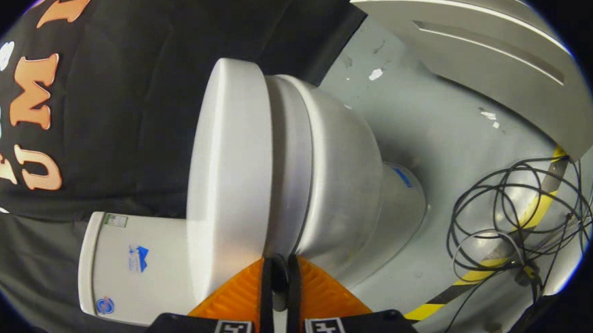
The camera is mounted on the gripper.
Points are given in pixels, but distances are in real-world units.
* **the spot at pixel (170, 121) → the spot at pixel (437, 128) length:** 930 mm
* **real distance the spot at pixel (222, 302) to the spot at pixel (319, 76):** 987 mm
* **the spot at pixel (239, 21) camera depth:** 640 mm
